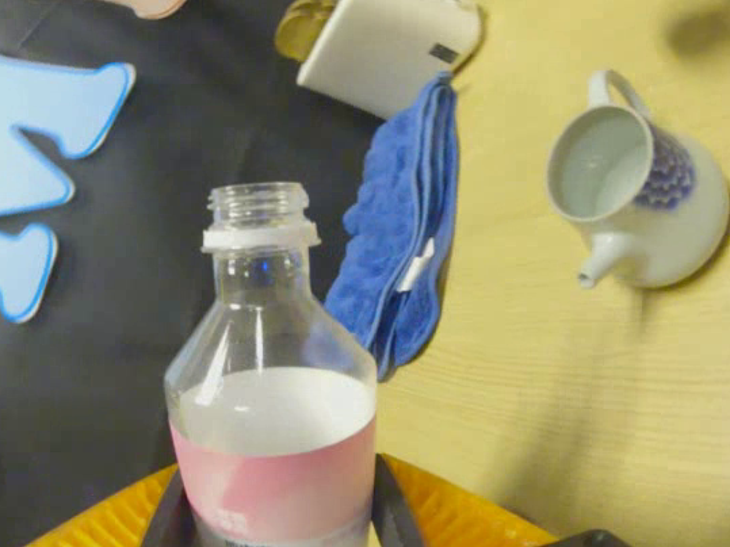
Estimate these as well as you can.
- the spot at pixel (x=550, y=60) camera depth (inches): 12.7
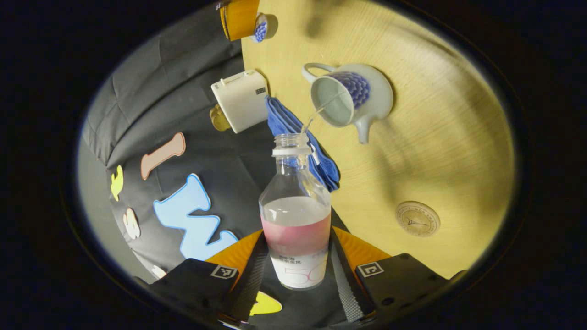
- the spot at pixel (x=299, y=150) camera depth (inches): 4.1
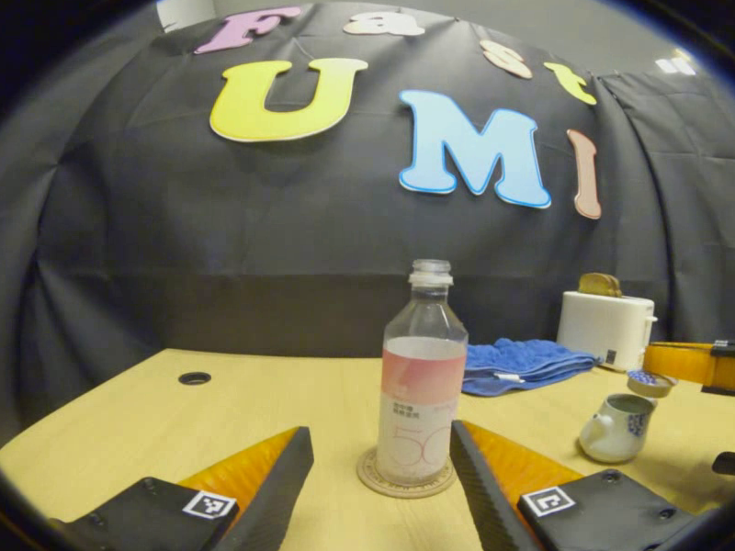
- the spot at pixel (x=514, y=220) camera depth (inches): 24.2
